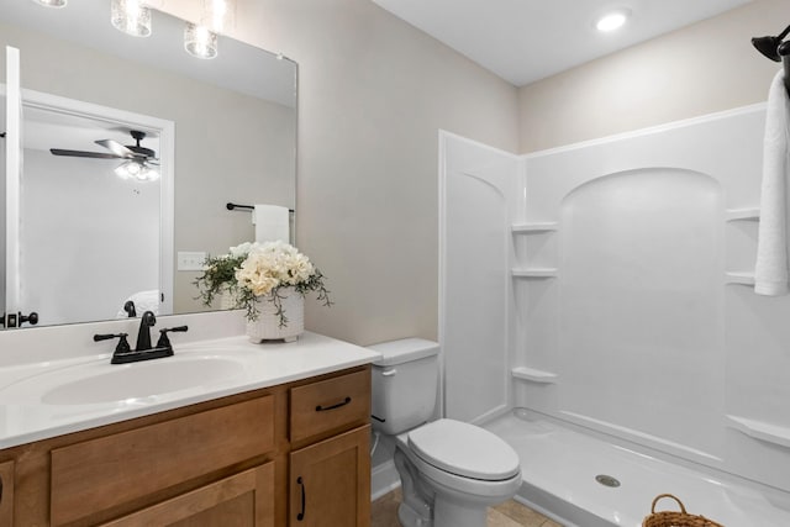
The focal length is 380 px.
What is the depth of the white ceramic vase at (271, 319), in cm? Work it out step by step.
Endpoints: (246, 322), (304, 322)
Actual size ≈ 21.4 cm
Size in pixels = 304 - 246 = 58 px
Distance from the camera = focal length · actual size / size in pixels = 380 · 21.4 / 58 = 140.2 cm
